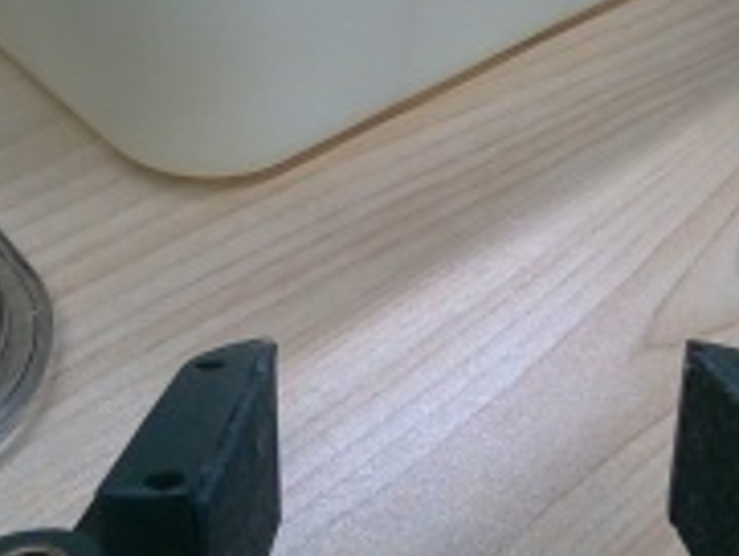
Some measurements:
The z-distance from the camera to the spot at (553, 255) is 17 cm.
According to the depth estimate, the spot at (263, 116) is 17 cm from the camera.
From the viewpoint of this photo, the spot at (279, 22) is 16 cm away.
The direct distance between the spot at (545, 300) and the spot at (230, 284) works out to 6 cm.
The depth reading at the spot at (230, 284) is 16 cm.
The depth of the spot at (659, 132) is 21 cm.
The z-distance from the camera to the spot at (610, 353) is 16 cm.
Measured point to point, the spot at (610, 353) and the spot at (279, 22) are 8 cm apart.
